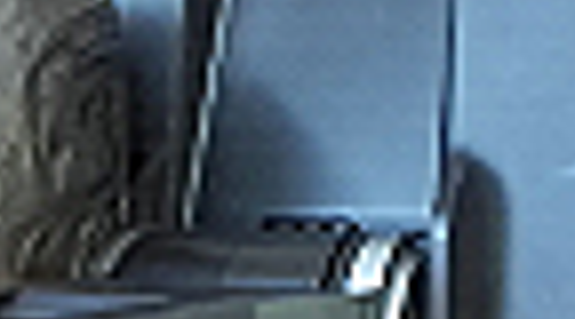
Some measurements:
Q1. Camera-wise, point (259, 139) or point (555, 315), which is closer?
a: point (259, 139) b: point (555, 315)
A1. b

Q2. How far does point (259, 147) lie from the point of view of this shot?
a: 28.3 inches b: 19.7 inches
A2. b

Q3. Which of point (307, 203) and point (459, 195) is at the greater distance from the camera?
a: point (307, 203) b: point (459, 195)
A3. a

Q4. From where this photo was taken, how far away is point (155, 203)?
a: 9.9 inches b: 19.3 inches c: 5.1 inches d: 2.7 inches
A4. b

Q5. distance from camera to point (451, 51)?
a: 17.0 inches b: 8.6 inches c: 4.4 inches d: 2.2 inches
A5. a

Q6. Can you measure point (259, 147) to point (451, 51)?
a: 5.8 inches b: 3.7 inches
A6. a

